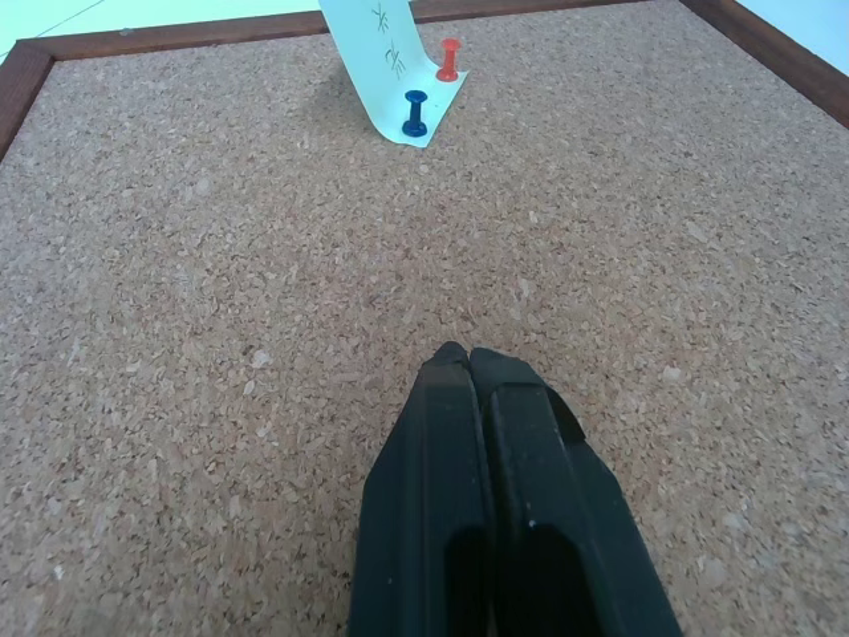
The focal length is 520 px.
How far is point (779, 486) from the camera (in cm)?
9.0
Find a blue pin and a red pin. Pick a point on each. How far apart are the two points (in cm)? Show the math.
Blue pin: pixel (415, 113), depth ≈ 15.7 cm
Red pin: pixel (451, 60), depth ≈ 17.8 cm
Difference across the image ≈ 2.9 cm
Depth difference = 17.8 − 15.7 = 2.1 cm
Distance = √(difference across the image² + depth difference²) = √(2.9² + 2.1²) = 3.6 cm
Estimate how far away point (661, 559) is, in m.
0.083
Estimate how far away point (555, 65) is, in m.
0.187
